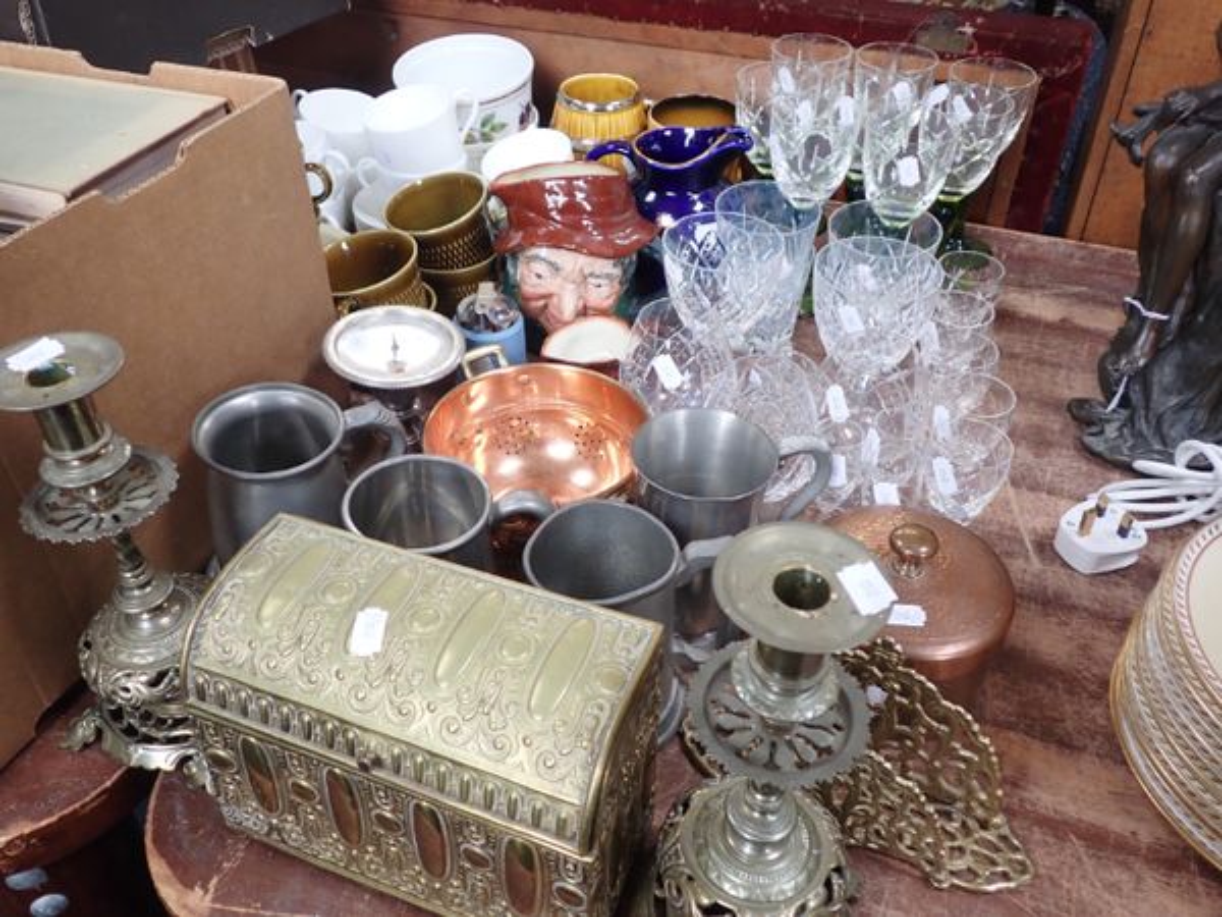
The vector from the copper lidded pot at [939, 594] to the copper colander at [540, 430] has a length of 12 inches.
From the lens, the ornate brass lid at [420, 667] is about 29 inches away.
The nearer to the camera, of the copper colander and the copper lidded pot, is the copper lidded pot.
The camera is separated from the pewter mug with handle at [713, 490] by 37 inches.
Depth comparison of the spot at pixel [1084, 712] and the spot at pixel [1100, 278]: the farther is the spot at pixel [1100, 278].
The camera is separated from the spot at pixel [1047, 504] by 40 inches.
